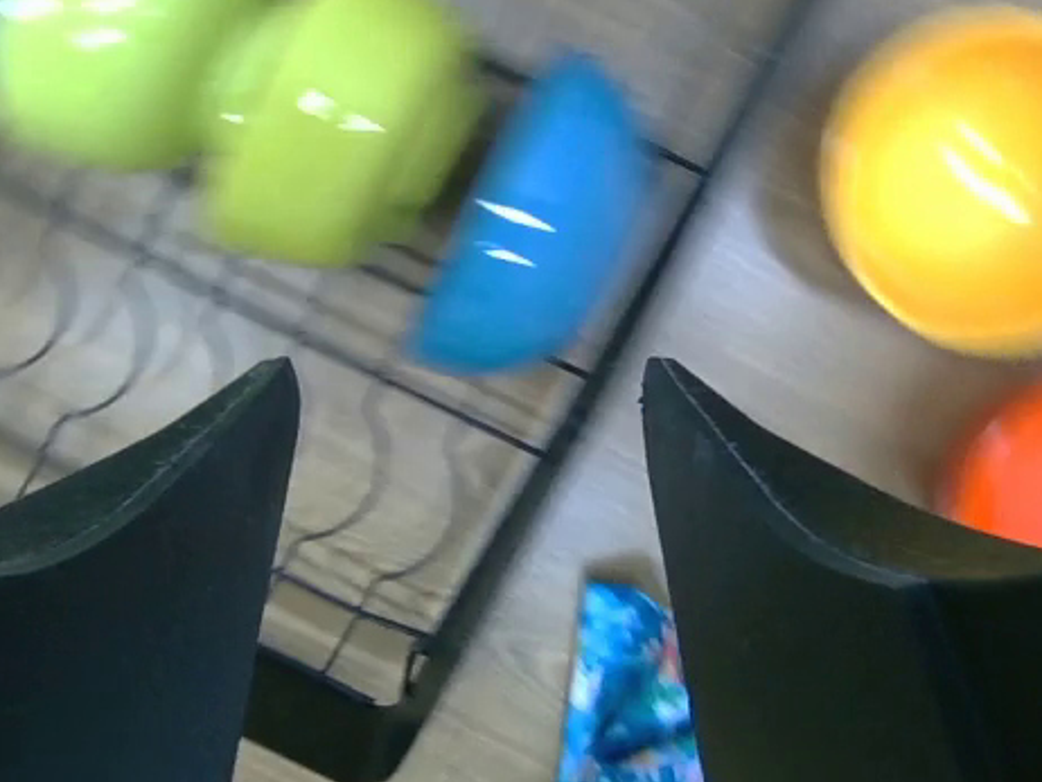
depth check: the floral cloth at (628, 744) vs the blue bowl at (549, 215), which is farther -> the floral cloth
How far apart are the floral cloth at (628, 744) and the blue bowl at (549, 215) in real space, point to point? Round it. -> 23 cm
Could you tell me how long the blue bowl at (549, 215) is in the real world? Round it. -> 9 cm
